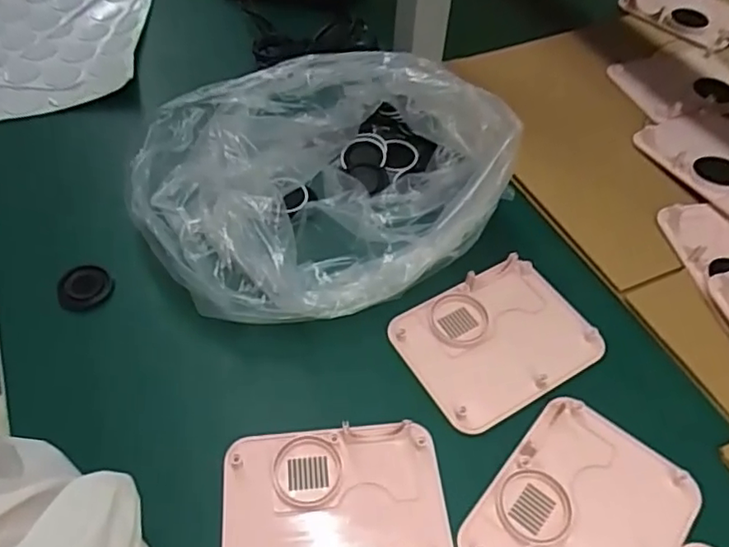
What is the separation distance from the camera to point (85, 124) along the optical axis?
59.5cm

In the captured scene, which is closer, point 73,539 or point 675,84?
point 73,539

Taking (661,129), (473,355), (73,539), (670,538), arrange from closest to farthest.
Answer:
(73,539) → (670,538) → (473,355) → (661,129)

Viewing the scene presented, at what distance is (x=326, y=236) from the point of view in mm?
451

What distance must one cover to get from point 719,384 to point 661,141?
0.237 m

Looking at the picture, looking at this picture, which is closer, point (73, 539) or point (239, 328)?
point (73, 539)

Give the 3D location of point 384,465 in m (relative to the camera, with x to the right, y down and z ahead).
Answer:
(0.012, 0.116, 0.371)

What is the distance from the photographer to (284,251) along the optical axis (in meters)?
0.409

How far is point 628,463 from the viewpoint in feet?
1.237

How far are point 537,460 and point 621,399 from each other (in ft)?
0.245

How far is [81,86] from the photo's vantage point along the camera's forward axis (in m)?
0.581

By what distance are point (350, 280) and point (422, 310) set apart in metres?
0.059

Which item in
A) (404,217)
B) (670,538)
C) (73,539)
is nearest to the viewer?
(73,539)

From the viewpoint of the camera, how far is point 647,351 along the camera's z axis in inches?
16.77

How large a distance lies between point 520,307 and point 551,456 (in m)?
0.110

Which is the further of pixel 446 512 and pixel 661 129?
pixel 661 129

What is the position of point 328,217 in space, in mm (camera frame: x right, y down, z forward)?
(-28, -42, 459)

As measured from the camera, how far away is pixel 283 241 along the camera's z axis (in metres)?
0.419

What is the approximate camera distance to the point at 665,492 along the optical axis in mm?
366

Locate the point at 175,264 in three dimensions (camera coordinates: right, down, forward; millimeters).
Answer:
(-132, -7, 419)

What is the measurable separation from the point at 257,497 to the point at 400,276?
0.535ft

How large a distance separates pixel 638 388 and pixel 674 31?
46.2cm

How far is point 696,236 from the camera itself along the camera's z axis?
1.560 ft
